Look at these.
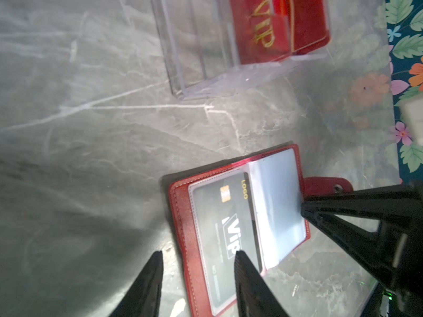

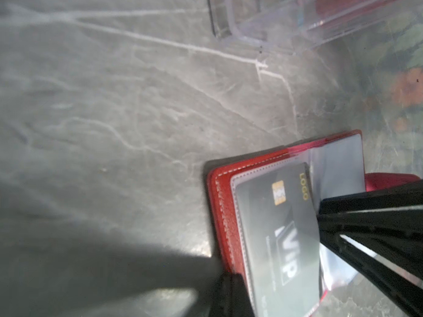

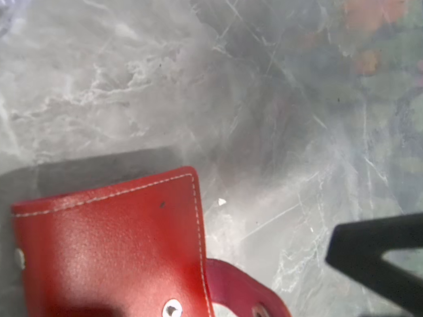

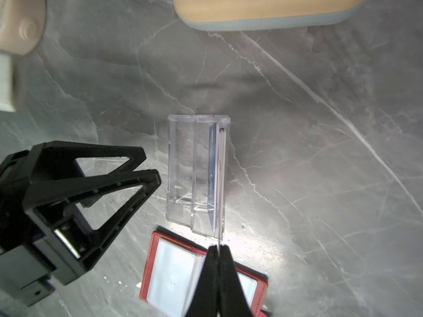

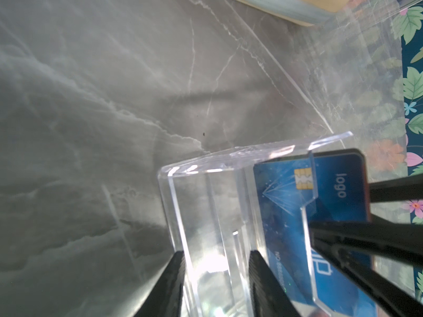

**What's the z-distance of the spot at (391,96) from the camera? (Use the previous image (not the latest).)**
6 inches.

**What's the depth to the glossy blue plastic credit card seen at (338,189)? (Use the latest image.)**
3 inches.

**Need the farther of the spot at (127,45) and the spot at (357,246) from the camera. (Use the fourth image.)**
The spot at (127,45).

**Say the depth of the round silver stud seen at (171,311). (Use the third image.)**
4 inches.

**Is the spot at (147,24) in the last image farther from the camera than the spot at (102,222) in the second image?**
Yes.

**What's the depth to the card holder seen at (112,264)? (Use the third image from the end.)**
3 inches.

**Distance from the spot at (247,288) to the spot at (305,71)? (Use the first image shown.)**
10 inches.

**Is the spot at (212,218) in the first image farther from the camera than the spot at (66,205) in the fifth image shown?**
Yes.

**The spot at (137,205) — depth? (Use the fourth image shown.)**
6 inches.

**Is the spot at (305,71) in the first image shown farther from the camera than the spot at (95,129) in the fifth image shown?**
Yes.

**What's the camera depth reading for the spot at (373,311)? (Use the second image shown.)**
8 inches.

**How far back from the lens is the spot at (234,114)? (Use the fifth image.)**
5 inches.

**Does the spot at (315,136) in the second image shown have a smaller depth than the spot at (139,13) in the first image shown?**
No.

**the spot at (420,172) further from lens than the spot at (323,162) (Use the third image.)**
Yes.

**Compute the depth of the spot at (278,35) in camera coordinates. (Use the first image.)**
5 inches.

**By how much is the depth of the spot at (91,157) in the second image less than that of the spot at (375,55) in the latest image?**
9 inches.

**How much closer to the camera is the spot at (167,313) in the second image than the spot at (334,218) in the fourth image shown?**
4 inches.

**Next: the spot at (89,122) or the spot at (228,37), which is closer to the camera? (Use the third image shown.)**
The spot at (89,122).

